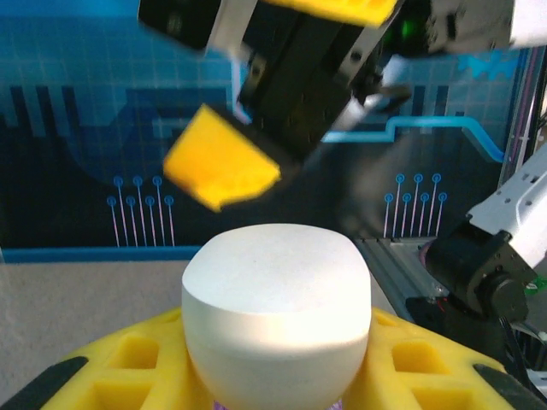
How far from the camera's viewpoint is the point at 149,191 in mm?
632

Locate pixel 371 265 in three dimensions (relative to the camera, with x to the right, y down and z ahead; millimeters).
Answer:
(169, 105, 573)

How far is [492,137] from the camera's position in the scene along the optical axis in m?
0.619

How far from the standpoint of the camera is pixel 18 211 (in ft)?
2.083

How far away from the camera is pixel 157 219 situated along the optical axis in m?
0.651

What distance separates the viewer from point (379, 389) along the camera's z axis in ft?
0.173

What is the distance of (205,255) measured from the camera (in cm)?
7.3

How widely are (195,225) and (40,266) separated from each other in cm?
27.3

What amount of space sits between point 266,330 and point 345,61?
153mm

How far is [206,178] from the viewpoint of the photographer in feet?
0.509

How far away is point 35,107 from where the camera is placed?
0.575m

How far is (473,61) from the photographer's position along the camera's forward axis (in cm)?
57.6

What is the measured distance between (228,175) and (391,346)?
0.383 feet

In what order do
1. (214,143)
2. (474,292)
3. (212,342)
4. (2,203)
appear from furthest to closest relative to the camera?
1. (2,203)
2. (474,292)
3. (214,143)
4. (212,342)

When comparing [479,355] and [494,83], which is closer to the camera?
[479,355]

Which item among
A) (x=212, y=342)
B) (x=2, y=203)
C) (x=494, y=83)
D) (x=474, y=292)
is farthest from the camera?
(x=2, y=203)

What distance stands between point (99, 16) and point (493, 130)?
2.354 ft

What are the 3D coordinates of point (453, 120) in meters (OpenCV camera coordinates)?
(0.331, -0.156, 0.608)

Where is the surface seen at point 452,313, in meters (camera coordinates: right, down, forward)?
(0.190, 0.115, 0.350)

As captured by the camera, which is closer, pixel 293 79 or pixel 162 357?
pixel 162 357

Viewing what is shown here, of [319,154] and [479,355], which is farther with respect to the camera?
[319,154]

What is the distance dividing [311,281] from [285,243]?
18 millimetres
